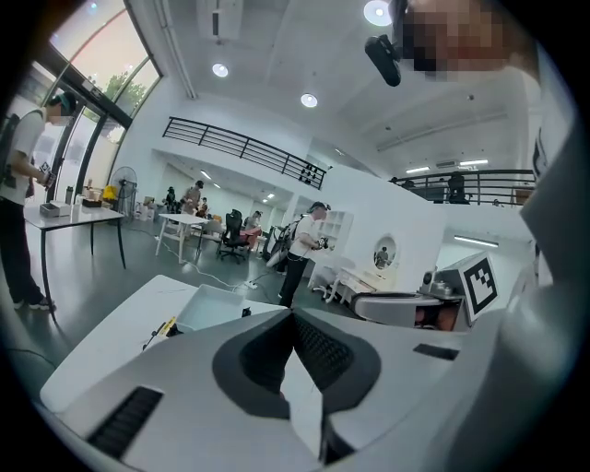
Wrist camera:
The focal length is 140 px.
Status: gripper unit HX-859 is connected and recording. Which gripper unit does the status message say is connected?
The status message says unit HX-859 is connected.
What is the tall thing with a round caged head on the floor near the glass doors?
It looks like a standing electric fan.
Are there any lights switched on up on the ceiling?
Yes, several ceiling lights are on.
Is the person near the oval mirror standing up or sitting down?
The person near the oval mirror is standing up.
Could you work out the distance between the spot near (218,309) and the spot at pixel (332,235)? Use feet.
10.3 ft
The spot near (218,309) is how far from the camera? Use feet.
1.3 ft
